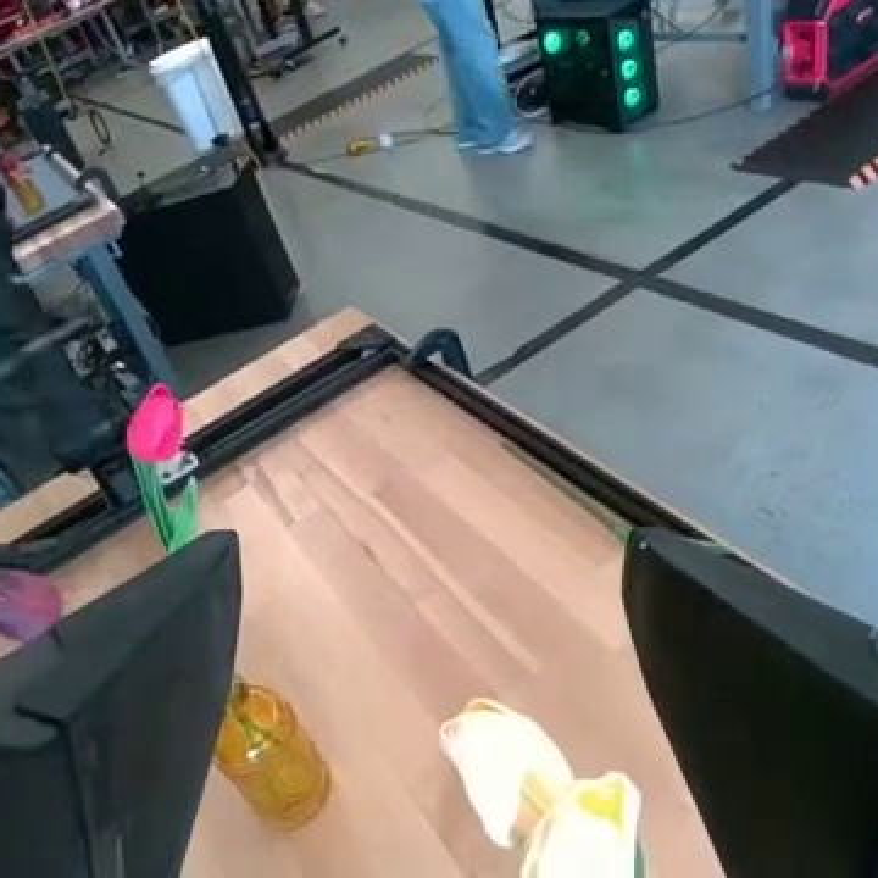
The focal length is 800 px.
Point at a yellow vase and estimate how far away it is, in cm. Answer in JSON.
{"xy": [271, 764], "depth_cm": 55.0}
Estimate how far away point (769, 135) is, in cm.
297.4
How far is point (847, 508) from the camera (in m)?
1.657
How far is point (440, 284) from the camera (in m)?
2.945
